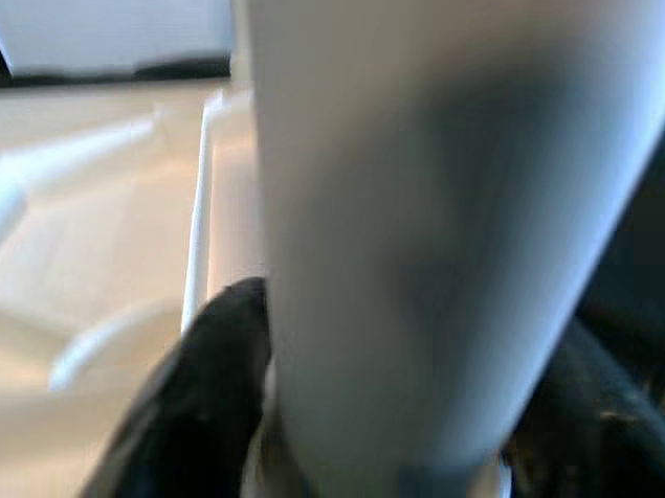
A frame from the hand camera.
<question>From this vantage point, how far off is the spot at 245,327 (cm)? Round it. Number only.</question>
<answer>7</answer>
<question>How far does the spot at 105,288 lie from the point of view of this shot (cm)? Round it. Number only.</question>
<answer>16</answer>
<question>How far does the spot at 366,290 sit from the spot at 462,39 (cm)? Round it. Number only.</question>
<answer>3</answer>
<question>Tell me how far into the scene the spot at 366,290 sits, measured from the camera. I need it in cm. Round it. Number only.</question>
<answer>5</answer>
